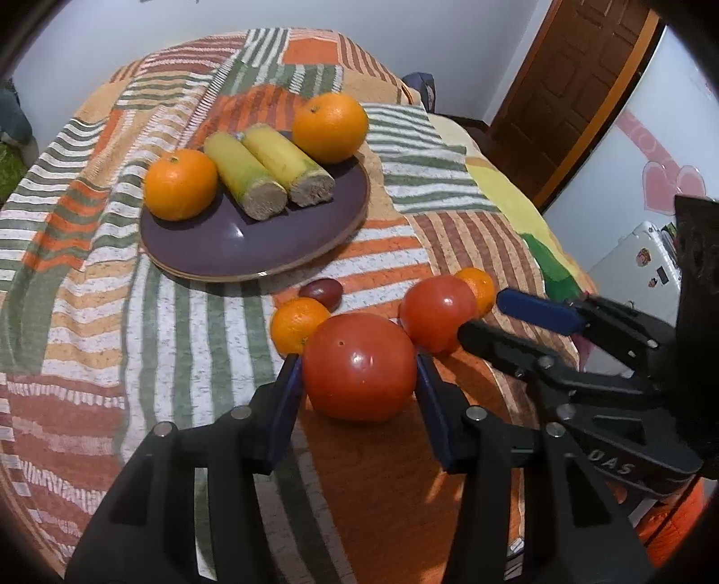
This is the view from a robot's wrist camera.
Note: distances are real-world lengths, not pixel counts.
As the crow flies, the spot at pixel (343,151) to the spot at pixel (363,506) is 9.4 inches.
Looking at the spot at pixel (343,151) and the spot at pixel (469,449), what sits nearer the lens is the spot at pixel (469,449).
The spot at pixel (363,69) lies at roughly 16.7 inches from the camera.
